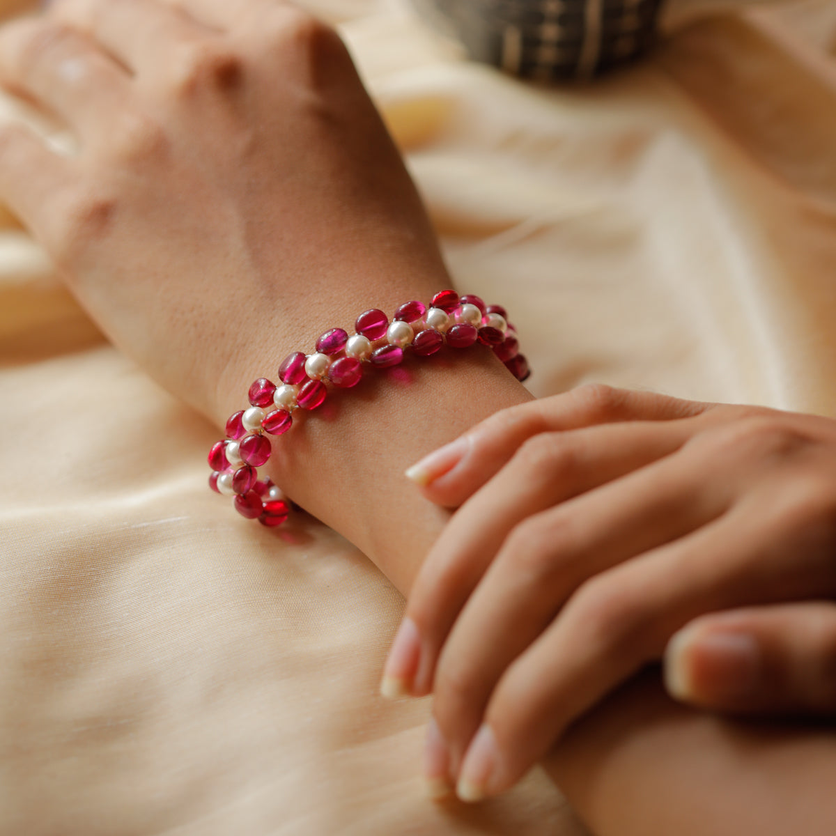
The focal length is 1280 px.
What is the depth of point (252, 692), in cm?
22.3
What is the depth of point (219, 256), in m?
0.271
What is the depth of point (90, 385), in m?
0.291
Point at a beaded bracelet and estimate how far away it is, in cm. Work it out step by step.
Pixel: (346, 375)
Opposite edges: (210, 476), (481, 300)
Span in the image = √((481 − 210)² + (476 − 300)²) = 323 px
Actual span ≈ 6.2 cm
Depth = focal length × actual span ÷ span in the image = 1280 × 6.2 ÷ 323 = 24.6 cm
